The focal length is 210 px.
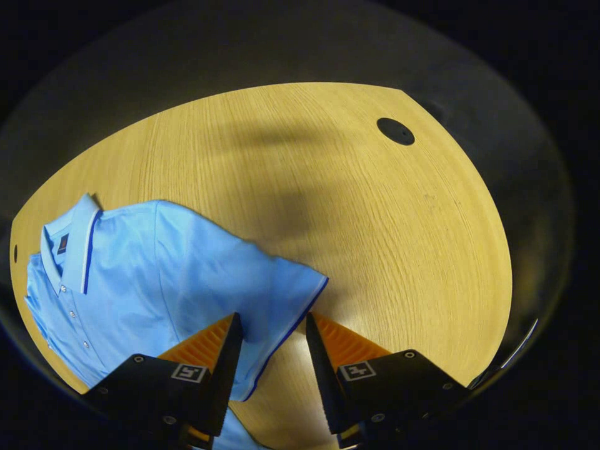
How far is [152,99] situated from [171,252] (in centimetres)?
22.2

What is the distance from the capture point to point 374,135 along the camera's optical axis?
18.5cm

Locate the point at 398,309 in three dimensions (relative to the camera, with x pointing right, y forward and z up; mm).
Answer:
(84, 136, -76)

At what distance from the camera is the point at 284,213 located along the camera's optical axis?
149mm

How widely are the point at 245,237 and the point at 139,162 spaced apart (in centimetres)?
15.4

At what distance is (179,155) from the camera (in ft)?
0.51

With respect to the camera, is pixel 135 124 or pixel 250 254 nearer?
pixel 250 254

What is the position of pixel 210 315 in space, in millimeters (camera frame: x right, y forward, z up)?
(-63, 120, -75)

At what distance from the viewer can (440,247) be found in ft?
0.51

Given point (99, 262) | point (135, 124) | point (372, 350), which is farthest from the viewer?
point (135, 124)

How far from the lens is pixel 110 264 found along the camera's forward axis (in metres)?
0.11

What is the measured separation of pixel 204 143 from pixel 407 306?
0.809 feet

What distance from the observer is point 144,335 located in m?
0.10

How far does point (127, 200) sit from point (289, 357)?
0.696 ft

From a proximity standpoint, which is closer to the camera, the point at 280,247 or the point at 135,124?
the point at 280,247

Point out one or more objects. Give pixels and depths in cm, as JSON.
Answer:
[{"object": "shirt", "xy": [162, 269], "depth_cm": 12.1}, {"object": "table", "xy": [368, 219], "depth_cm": 15.5}]

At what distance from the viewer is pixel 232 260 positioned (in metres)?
0.13

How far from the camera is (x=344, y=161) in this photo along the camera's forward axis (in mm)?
169
